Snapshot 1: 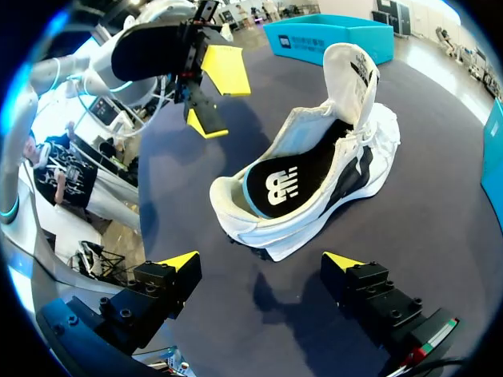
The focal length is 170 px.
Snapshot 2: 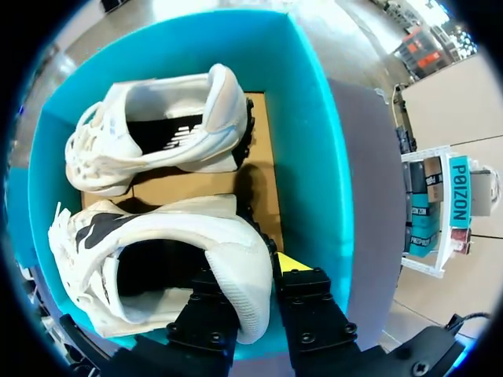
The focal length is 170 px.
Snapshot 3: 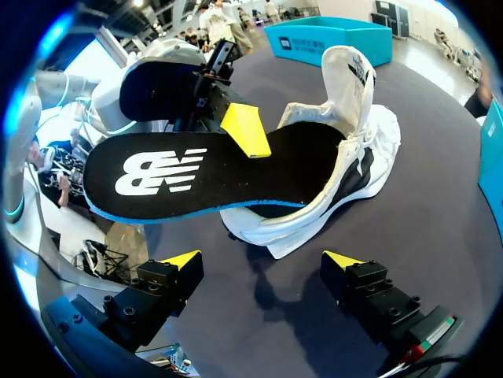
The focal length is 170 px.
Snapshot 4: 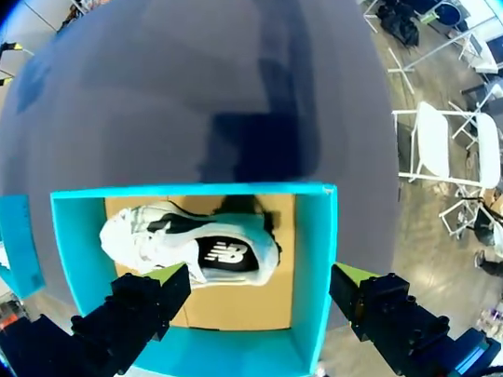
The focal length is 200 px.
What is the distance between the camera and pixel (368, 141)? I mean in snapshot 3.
13.6 centimeters

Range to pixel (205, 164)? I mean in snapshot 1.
33.0 centimeters

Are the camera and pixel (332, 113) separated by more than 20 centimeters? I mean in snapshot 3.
no

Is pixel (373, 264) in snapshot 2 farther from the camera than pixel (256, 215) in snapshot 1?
yes

